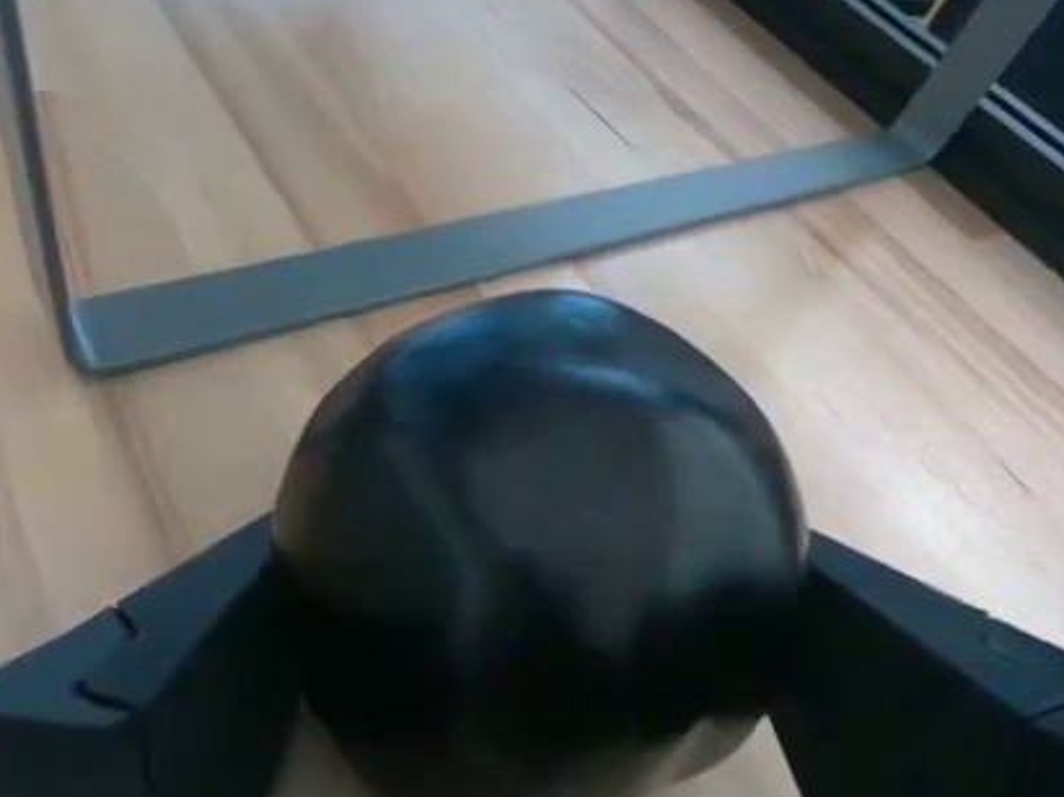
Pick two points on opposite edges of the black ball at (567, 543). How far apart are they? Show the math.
Actual size ≈ 5.4 cm
Endpoints: (306, 677), (776, 436)
Size in pixels = √((776 - 306)² + (677 - 436)²) = 528 px
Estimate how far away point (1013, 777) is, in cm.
5.9
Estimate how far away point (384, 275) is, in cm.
14.7
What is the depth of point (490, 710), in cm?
7.6
